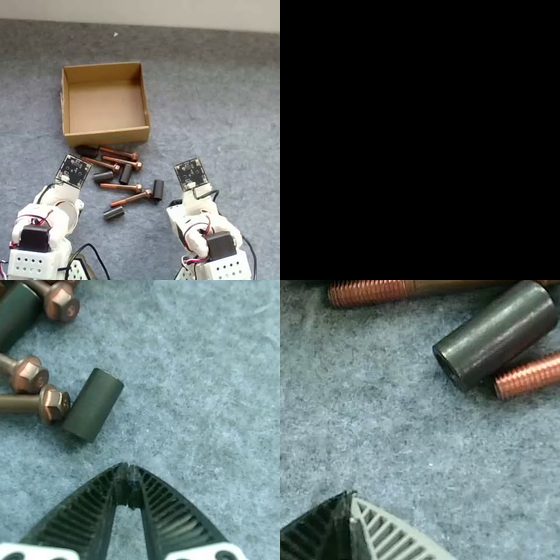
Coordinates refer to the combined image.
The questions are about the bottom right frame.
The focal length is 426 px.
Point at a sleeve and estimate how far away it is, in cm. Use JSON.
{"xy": [497, 334], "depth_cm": 12.3}
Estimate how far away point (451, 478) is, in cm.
13.6
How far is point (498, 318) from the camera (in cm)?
12.4
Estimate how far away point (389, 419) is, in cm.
14.2
